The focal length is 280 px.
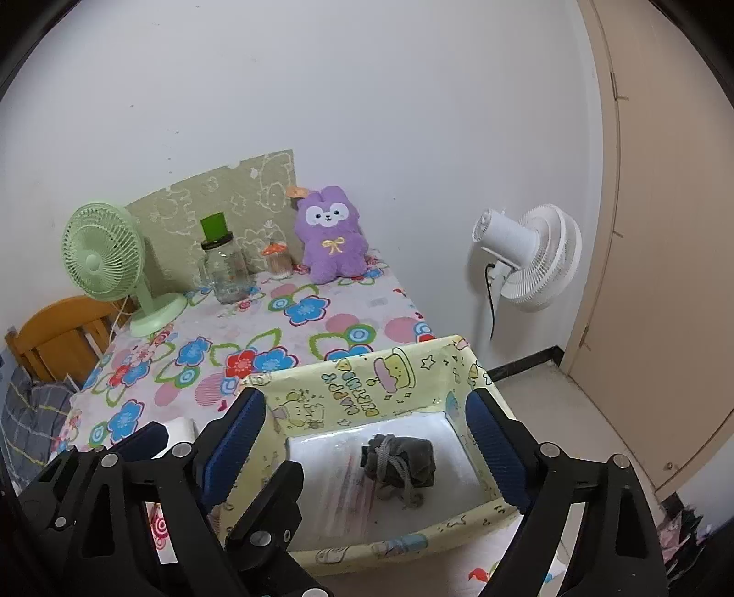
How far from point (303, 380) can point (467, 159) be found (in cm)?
69.3

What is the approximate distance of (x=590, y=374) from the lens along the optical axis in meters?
0.946

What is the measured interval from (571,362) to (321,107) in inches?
54.60

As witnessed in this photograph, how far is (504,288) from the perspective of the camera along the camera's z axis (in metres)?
0.664

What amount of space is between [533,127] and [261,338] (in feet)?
2.974

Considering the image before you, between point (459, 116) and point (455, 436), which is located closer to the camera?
point (455, 436)

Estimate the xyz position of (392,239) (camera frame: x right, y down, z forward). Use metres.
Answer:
(0.072, -0.196, 0.712)

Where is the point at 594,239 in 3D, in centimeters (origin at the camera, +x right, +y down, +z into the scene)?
(90.4, -29.7, 80.8)

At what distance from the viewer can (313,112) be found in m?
0.507

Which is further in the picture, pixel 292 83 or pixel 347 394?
pixel 292 83

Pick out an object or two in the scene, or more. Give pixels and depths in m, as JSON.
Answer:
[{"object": "grey drawstring pouch", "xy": [401, 463], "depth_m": 0.185}, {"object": "yellow box", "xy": [367, 380], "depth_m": 0.237}]

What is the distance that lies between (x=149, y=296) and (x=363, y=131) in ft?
2.072

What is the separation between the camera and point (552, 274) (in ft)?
1.672

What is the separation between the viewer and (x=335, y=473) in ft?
0.742

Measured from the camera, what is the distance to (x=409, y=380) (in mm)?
243

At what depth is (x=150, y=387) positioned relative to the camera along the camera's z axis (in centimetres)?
35.6

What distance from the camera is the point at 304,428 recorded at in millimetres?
253

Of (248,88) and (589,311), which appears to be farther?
(589,311)
